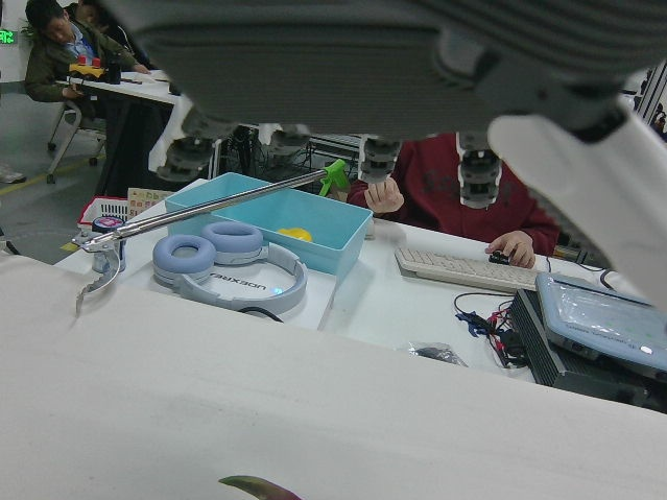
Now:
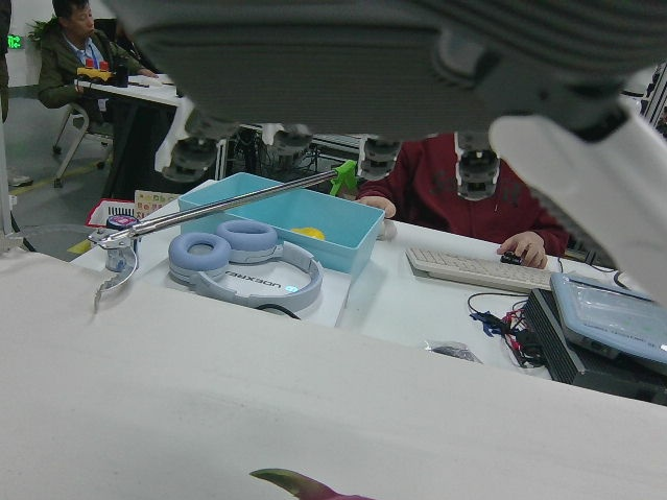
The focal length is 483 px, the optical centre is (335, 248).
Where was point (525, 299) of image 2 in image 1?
[511, 299]
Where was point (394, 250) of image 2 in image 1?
[382, 249]
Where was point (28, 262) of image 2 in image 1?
[11, 265]
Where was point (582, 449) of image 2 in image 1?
[557, 451]
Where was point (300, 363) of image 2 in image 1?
[280, 367]
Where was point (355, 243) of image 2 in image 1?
[341, 244]
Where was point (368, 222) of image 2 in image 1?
[356, 223]
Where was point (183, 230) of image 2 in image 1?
[170, 231]
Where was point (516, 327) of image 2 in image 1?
[500, 327]
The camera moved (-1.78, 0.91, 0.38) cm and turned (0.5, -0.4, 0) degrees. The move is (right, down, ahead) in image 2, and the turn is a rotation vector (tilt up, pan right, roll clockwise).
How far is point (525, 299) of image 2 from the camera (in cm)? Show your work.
Match in image 1: (511, 299)
Lens distortion: small
Without the rotation = (511, 299) rotated by (-0.5, 0.4, 0) degrees = (515, 303)
Shift in x = 515 − 525 = -10 px
Pixels from centre = 515 − 335 = 180 px
Depth = (focal length × move right − pixels from centre × move ahead) ÷ shift = (483 × (-1.78) − 180 × 0.38) ÷ (-10) = (-859.74 − 68.4) ÷ (-10) = -928.14 ÷ (-10) = 92.8 cm
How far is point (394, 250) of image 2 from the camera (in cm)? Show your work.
Match in image 1: (382, 249)
Lens distortion: small
Without the rotation = (382, 249) rotated by (-0.5, 0.4, 0) degrees = (385, 253)
Shift in x = 385 − 394 = -9 px, too small to triangulate
Depth ≈ 104.4 cm
